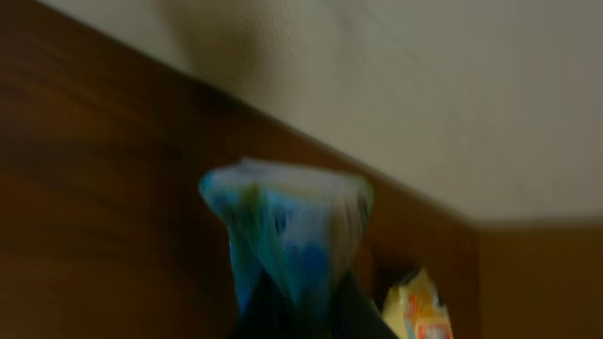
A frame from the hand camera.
### Estimate the distance from the camera to the spot at (181, 227). In cm, please. Leave out the unit.
24.2

### Estimate the distance from the camera to the spot at (73, 277). In cm, please. Leave out the unit.
19.5

### Estimate the distance from the camera to the spot at (282, 92). In cm, please. Leave out the unit.
27.3

